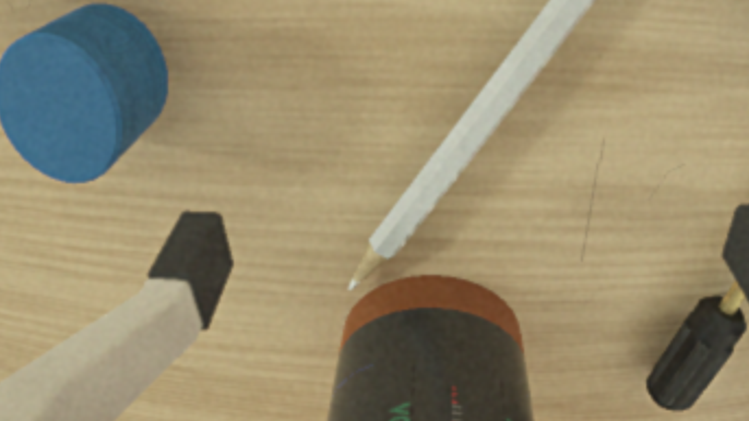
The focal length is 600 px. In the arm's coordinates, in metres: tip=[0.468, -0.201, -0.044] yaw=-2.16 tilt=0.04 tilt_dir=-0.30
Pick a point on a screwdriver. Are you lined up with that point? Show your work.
Screwdriver: at (708, 337)
Where the gripper would land: (476, 151)
Offset right in the picture: about 0.074 m
Offset up in the picture: about -0.061 m
Picture right, in the arm's axes = (cos(yaw), sin(yaw)) = (cos(-2.16), sin(-2.16)) = (-0.556, -0.831)
Picture up, in the arm's axes = (-sin(yaw), cos(yaw)) = (0.831, -0.556)
Move = offset right * picture right + offset up * picture up = 0.074 * (-0.556, -0.831) + (-0.061) * (0.831, -0.556) = (-0.092, -0.028) m
Goal = tip + move = (0.468, -0.201) + (-0.092, -0.028) = (0.376, -0.229) m
Length of the move = sqrt((-0.092)^2 + (-0.028)^2) = 0.096 m
Lined up (within 0.02 m)? 0.096 >= 0.02, so no
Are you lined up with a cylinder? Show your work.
Cylinder: at (81, 90)
Where the gripper would land: (476, 151)
Offset right in the picture: about -0.092 m
Offset up in the picture: about 0.028 m
Picture right, in the arm's axes = (cos(yaw), sin(yaw)) = (cos(-2.16), sin(-2.16)) = (-0.556, -0.831)
Picture up, in the arm's axes = (-sin(yaw), cos(yaw)) = (0.831, -0.556)
Move = offset right * picture right + offset up * picture up = -0.092 * (-0.556, -0.831) + 0.028 * (0.831, -0.556) = (0.074, 0.061) m
Goal = tip + move = (0.468, -0.201) + (0.074, 0.061) = (0.542, -0.140) m
Length of the move = sqrt(0.074^2 + 0.061^2) = 0.096 m
Lined up (within 0.02 m)? 0.096 >= 0.02, so no
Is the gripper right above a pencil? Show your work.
Pencil: at (494, 103)
Where the gripper would land: (476, 151)
Offset right in the picture: about 0.004 m
Offset up in the picture: about 0.014 m
Picture right, in the arm's axes = (cos(yaw), sin(yaw)) = (cos(-2.16), sin(-2.16)) = (-0.556, -0.831)
Picture up, in the arm's axes = (-sin(yaw), cos(yaw)) = (0.831, -0.556)
Move = offset right * picture right + offset up * picture up = 0.004 * (-0.556, -0.831) + 0.014 * (0.831, -0.556) = (0.009, -0.011) m
Goal = tip + move = (0.468, -0.201) + (0.009, -0.011) = (0.477, -0.212) m
Length of the move = sqrt(0.009^2 + (-0.011)^2) = 0.014 m
Lined up (within 0.02 m)? 0.014 < 0.02, so yes
